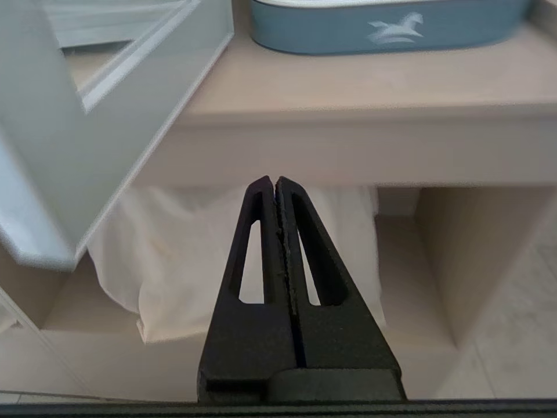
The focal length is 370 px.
> Would you say the white horse at 393,26 sits under 26 in away from the camera?
yes
> Estimate the camera's range to the open door at 45,145. I need it in inches. Digits only.
6.8
> How far does the surface at 178,71 lie from the point of view of this shot in inches? Digits only.
13.1
> How far is the open door at 45,145 from the white horse at 393,26 in inches? Digits only.
15.3
> Is the surface at 131,140 in front of the surface at 115,227, as seen from the camera?
yes
> Answer this for the image: the surface at 152,336 closer to the camera than the surface at 499,254?
no
> 8.8 in — is the surface at 375,75 closer than that to the camera?
no
